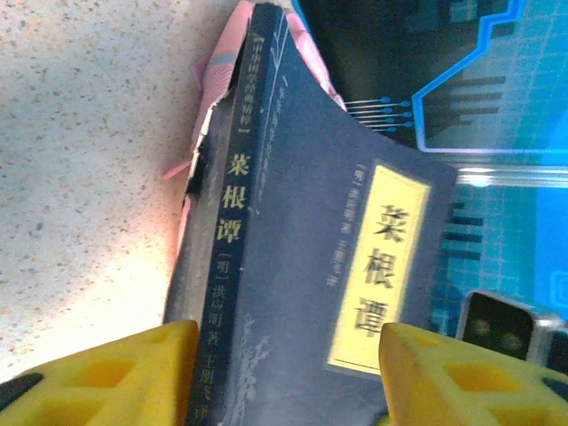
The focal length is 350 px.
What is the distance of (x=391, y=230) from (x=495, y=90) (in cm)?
62.7

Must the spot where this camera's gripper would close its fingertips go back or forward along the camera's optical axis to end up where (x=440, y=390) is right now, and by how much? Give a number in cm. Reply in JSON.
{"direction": "back", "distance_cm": 3.4}

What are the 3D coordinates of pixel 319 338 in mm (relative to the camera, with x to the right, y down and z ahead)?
(14, 49, 134)

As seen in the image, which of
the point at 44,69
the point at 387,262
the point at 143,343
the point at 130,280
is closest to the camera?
the point at 143,343

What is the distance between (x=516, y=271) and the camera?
30.45 inches

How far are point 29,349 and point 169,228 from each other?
13.6cm

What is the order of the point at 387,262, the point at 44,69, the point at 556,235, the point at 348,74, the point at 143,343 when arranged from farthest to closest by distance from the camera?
the point at 556,235, the point at 348,74, the point at 44,69, the point at 387,262, the point at 143,343

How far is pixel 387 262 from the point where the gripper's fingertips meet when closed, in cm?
7.7

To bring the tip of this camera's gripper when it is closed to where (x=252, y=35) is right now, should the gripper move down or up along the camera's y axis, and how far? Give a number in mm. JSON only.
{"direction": "up", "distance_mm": 80}

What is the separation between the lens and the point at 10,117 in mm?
197

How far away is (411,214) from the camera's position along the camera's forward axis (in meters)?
0.158

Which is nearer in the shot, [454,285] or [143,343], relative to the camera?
[143,343]

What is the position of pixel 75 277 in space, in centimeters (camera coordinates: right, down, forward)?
(-14.7, 4.6, 24.1)

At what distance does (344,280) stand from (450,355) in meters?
0.072

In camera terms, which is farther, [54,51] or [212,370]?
[54,51]

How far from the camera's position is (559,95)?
60.3cm

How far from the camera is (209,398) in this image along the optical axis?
0.080 metres

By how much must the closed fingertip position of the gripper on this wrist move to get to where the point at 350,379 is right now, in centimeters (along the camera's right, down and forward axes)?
(2.6, 3.5, 5.0)

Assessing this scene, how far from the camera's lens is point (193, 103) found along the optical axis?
0.330m

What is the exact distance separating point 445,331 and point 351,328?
0.763 m

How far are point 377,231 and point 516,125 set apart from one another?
28.64 inches

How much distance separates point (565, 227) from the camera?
763 millimetres

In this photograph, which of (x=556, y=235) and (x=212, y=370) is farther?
(x=556, y=235)

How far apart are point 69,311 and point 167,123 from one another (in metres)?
0.167

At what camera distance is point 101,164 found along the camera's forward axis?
251 millimetres

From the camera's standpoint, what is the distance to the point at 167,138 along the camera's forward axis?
30.5 centimetres

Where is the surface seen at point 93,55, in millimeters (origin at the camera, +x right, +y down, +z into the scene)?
(-132, -109, 238)
